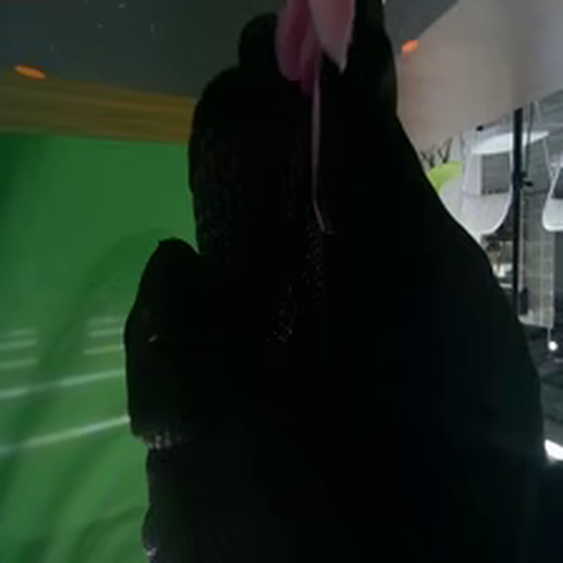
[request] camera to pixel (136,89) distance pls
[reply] 27.1 centimetres.
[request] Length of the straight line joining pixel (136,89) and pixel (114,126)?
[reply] Roughly 9.4 centimetres in a straight line.
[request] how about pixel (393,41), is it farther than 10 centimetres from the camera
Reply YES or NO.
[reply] YES
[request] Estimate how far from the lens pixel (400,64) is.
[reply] It's 26.8 centimetres away.
